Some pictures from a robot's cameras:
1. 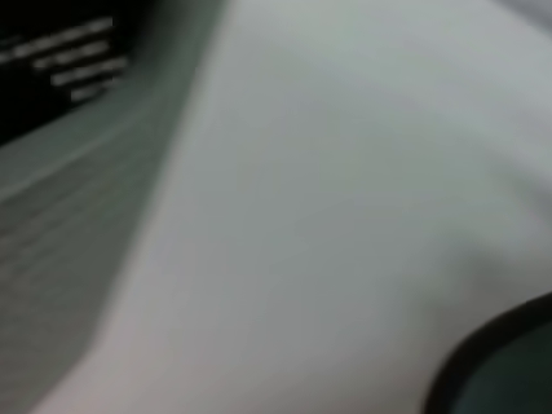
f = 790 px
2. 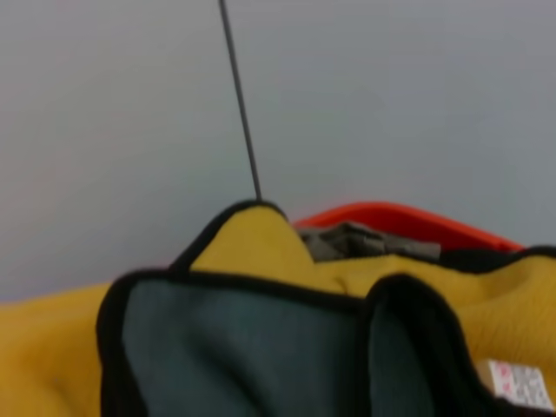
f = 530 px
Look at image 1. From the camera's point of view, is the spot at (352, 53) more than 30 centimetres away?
Yes
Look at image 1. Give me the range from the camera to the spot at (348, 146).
About 53.7 centimetres
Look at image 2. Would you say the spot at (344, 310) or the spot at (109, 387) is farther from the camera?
The spot at (344, 310)
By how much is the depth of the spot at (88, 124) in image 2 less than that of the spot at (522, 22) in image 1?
44.7 centimetres
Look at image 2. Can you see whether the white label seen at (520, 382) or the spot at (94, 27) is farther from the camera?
The spot at (94, 27)
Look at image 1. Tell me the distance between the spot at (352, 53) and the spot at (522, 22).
About 28.1 centimetres
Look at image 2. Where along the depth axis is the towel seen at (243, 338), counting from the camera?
About 23.9 centimetres
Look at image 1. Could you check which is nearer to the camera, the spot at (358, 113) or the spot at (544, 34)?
The spot at (358, 113)
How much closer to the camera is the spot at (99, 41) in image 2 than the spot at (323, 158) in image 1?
18.6 centimetres
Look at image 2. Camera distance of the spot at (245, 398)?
About 22.4 centimetres
